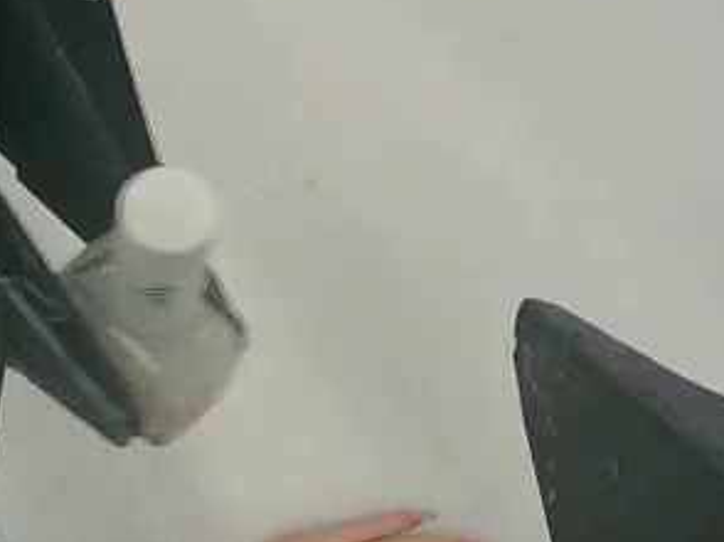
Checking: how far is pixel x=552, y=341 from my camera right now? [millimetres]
134 mm
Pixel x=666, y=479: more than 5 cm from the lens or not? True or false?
true
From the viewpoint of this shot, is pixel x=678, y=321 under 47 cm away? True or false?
false
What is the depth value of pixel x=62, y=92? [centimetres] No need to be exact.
17 cm
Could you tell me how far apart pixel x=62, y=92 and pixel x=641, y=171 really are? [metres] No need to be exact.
0.54 m
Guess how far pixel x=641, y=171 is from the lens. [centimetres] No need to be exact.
66 cm
